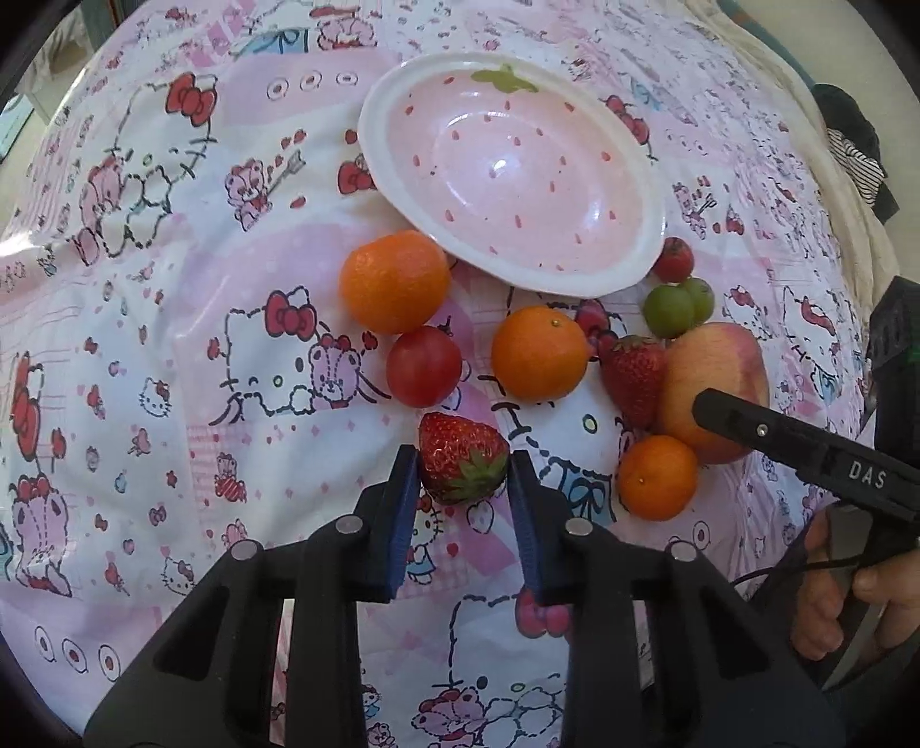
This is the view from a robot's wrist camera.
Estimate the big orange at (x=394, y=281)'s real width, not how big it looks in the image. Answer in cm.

Something like 4.3 centimeters.

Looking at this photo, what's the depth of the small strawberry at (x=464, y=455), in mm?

About 112 millimeters.

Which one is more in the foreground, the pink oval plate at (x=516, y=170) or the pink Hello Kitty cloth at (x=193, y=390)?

The pink Hello Kitty cloth is nearer the lens.

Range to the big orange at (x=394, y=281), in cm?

It's 12.4 centimeters away.

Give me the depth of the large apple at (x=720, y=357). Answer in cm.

Roughly 14.0 centimeters from the viewpoint.

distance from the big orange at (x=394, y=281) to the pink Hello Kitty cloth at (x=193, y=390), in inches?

I get 3.9 inches.

